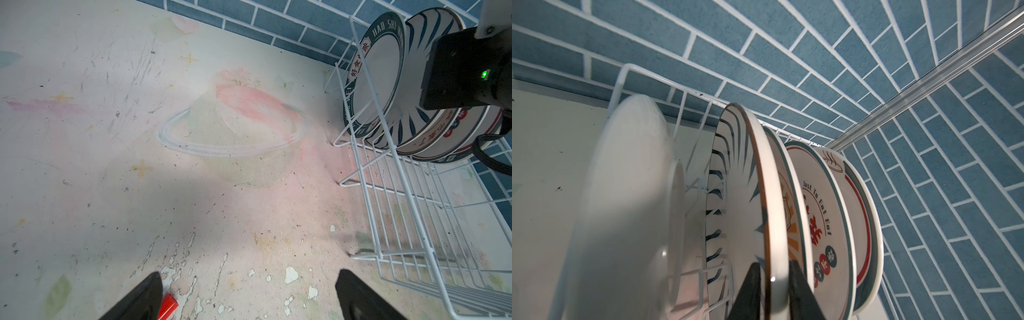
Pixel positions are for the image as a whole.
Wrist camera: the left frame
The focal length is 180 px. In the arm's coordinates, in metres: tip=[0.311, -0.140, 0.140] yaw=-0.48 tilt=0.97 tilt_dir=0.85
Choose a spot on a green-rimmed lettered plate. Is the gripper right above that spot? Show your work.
Green-rimmed lettered plate: pixel (379, 69)
Spot straight below the gripper: (209, 275)
Error right in the image ≈ 0.233 m
Error up in the image ≈ 0.279 m
Image right, in the arm's axes = (cos(yaw), sin(yaw)) = (cos(-0.48), sin(-0.48)) = (0.887, -0.462)
Image up, in the arm's axes = (-sin(yaw), cos(yaw)) = (0.462, 0.887)
Move = error right × image right + error up × image up = 0.233 × (0.887, -0.462) + 0.279 × (0.462, 0.887) = (0.336, 0.140) m
New position = tip + move = (0.311, -0.140) + (0.336, 0.140) = (0.647, 0.000) m
Length of the move = √(0.336² + 0.140²) = 0.364 m
Lined up (within 0.02 m)? 0.364 ≥ 0.02, so no
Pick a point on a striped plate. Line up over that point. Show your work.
Striped plate: pixel (415, 116)
Spot straight below the gripper: (209, 275)
Error right in the image ≈ 0.298 m
Error up in the image ≈ 0.213 m
Image right, in the arm's axes = (cos(yaw), sin(yaw)) = (cos(-0.48), sin(-0.48)) = (0.887, -0.462)
Image up, in the arm's axes = (-sin(yaw), cos(yaw)) = (0.462, 0.887)
Move = error right × image right + error up × image up = 0.298 × (0.887, -0.462) + 0.213 × (0.462, 0.887) = (0.363, 0.051) m
New position = tip + move = (0.311, -0.140) + (0.363, 0.051) = (0.674, -0.089) m
Length of the move = √(0.363² + 0.051²) = 0.367 m
Lined up before moving (within 0.02 m)? 0.367 ≥ 0.02, so no
